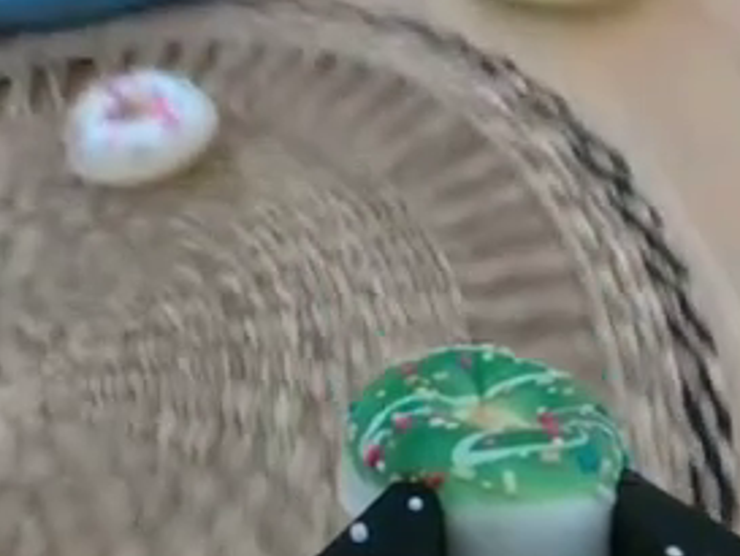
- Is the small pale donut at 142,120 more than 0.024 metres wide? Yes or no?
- Yes
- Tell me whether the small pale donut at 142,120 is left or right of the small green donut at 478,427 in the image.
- Left
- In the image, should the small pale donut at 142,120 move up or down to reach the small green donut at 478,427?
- Down
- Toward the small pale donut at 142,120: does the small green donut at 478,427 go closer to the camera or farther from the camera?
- Farther
